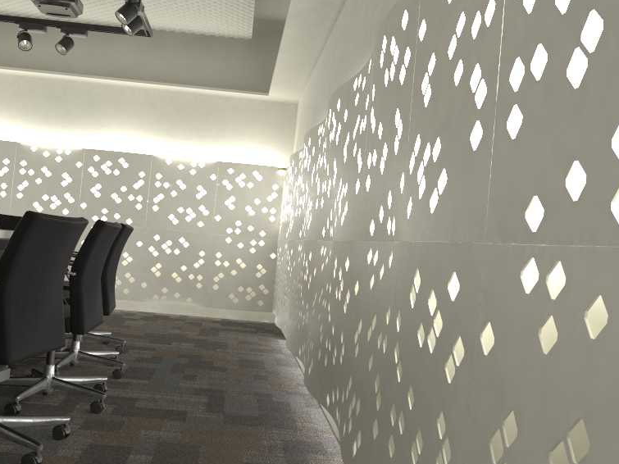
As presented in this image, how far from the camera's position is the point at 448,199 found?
1347 mm

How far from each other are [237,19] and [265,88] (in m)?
0.95

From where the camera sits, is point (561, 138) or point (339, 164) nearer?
point (561, 138)

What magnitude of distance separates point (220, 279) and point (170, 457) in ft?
13.5

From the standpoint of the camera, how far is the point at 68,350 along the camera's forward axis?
11.7 feet

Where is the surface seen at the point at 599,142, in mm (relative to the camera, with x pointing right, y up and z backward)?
(336, 104, -861)

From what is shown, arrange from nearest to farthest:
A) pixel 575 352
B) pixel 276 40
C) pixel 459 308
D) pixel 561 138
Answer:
pixel 575 352 < pixel 561 138 < pixel 459 308 < pixel 276 40

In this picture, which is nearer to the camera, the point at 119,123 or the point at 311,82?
the point at 311,82

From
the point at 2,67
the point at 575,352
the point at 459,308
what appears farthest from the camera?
the point at 2,67

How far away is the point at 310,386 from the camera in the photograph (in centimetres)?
311

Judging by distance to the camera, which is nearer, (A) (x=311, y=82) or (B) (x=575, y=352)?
(B) (x=575, y=352)

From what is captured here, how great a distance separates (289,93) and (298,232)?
6.60ft

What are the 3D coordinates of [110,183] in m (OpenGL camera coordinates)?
(-1.77, 0.43, -6.35)

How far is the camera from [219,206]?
6454 millimetres

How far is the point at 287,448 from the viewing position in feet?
8.54

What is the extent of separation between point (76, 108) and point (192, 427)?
14.7ft

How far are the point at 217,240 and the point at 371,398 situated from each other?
4.67 meters

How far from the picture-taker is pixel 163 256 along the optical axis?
21.0 ft

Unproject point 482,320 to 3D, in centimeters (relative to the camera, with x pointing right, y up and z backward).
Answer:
(27, -14, -116)

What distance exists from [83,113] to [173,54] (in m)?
0.98

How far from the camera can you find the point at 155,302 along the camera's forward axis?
21.4ft

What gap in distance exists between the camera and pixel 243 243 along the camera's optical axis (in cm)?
649

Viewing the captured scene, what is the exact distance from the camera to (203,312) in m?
6.57
